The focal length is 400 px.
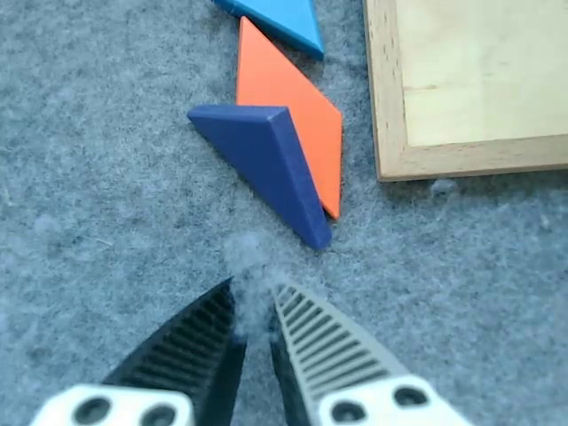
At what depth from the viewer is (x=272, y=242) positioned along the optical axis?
0.454 feet

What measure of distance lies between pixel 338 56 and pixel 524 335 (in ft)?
0.365

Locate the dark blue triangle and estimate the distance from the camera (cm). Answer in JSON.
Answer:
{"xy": [267, 163], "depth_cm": 12.0}

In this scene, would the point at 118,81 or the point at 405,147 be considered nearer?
the point at 405,147

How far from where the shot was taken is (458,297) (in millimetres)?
131

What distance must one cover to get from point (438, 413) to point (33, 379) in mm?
138

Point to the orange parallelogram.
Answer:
(301, 130)

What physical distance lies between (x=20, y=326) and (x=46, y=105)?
0.081 metres

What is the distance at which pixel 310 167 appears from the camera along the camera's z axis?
130 millimetres

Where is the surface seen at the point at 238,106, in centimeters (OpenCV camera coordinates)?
(-1.4, -3.2, 12.4)

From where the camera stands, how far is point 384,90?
13.0cm

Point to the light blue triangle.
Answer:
[276,13]

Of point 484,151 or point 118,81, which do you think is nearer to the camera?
point 484,151

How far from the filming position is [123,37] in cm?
15.0

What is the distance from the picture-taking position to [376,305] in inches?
5.23

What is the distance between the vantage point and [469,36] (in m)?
0.136

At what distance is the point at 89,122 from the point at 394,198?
0.114m

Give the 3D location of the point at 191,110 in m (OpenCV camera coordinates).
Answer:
(-0.033, -0.036, 0.142)

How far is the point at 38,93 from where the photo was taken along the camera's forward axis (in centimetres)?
15.1
